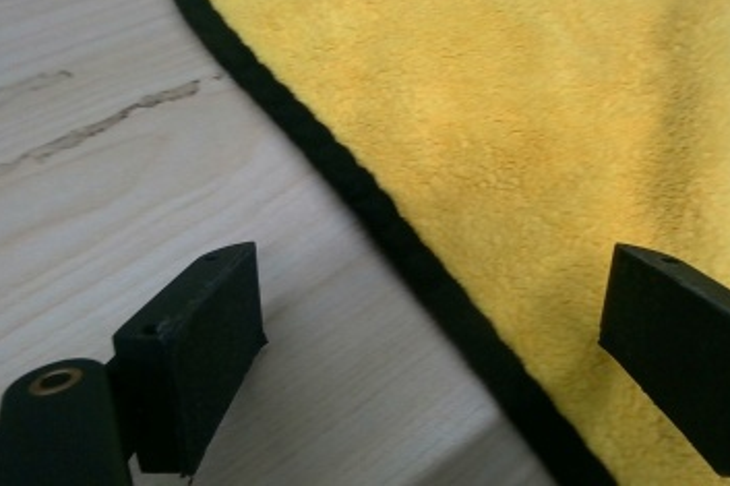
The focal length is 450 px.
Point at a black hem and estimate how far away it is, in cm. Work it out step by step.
Location: (410, 259)
Endpoints: (379, 249), (408, 226)
Apparent span = sqrt((408 - 379)^2 + (249 - 226)^2) = 37 px
Physical span: about 1.0 cm
Depth = focal length * physical span / apparent span = 450 * 1.0 / 37 = 12.2 cm
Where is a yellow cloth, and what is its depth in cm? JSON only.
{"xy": [575, 125], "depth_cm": 13.7}
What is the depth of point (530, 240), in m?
0.120
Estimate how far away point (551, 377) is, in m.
0.105
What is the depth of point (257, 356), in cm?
10.3
